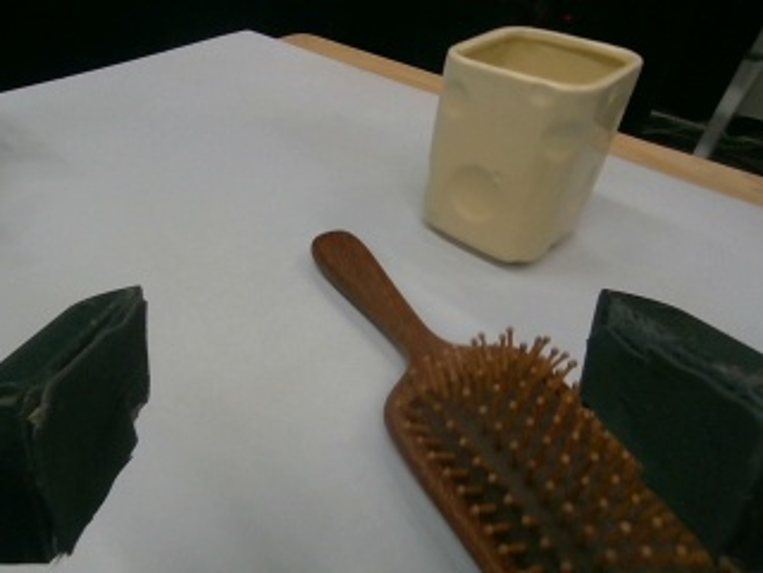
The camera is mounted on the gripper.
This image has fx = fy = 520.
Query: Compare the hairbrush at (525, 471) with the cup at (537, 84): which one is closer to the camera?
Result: The hairbrush is closer to the camera.
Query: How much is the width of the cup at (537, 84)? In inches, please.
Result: Roughly 3.8 inches.
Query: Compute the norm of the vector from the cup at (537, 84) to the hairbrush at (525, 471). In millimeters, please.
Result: Somewhere around 172 millimeters.
